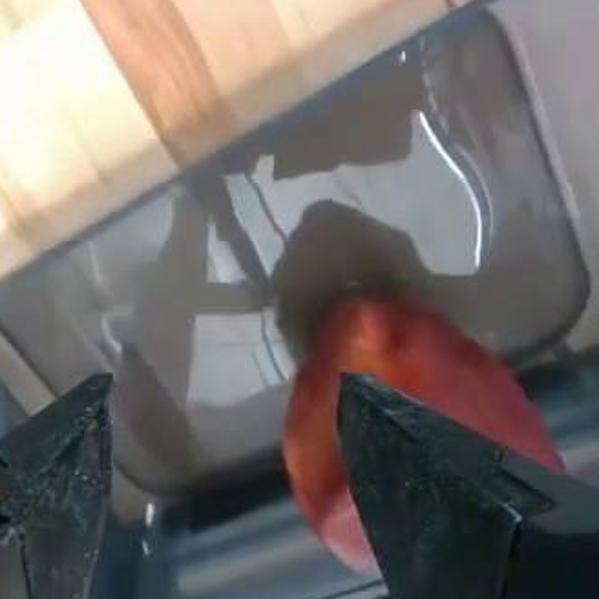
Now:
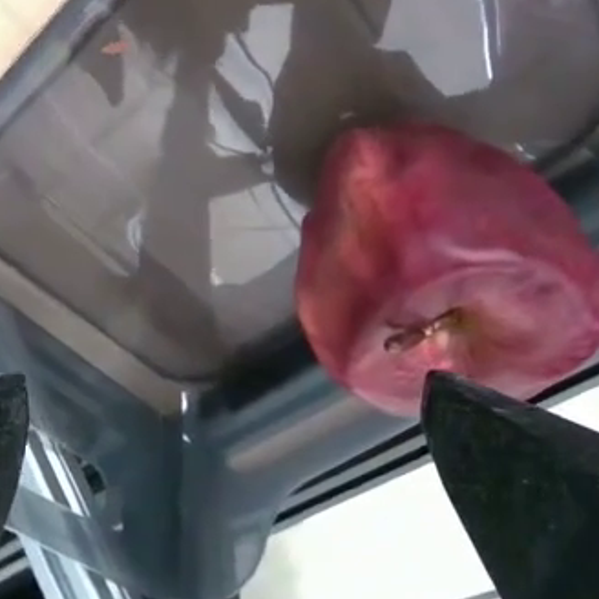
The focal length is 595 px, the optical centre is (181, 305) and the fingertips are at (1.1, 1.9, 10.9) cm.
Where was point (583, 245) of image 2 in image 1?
[541, 438]
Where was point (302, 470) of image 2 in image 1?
out of view
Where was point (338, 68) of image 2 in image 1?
[347, 236]
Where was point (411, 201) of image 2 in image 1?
[404, 380]
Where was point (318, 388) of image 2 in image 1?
[285, 523]
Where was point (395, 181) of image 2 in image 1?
[391, 359]
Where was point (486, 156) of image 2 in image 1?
[467, 350]
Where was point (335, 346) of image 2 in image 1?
[313, 493]
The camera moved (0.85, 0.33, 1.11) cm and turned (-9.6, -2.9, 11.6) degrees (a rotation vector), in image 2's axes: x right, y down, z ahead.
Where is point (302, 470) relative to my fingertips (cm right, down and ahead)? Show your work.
Same point in image 1: out of view, so can't triangulate
Depth by eye ~ 21.8 cm
Right of the camera = (x - centre x) * depth / focal length = (302 - 181) * 21.8 / 595 = 4.4 cm
Down from the camera = (y - centre y) * depth / focal length = (470 - 305) * 21.8 / 595 = 6.0 cm
Offset = (right, down, depth) - fingertips = (4.4, 6.0, 21.8) - (1.1, 1.9, 10.9) = (3.3, 4.1, 10.9) cm
Between the fingers? no
